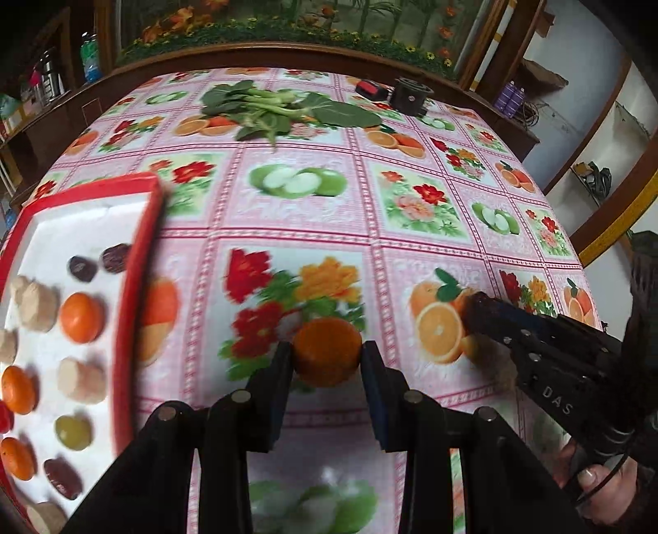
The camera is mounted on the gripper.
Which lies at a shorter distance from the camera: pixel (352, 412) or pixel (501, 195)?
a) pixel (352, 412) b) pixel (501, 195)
a

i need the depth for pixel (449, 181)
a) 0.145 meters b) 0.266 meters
b

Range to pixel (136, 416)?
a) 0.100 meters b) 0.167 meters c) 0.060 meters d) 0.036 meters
a

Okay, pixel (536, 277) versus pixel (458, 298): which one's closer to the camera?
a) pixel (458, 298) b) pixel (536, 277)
a

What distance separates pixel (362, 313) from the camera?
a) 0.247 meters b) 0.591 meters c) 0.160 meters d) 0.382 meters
c

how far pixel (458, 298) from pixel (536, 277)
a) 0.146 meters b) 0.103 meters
a

